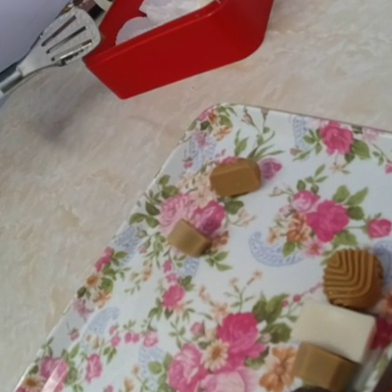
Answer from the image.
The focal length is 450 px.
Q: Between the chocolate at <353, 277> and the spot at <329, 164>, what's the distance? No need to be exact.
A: About 87 millimetres, straight-line.
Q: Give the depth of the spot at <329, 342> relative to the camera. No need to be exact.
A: Depth: 191 millimetres.
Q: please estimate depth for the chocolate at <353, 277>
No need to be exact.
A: The chocolate at <353, 277> sits about 198 millimetres away.
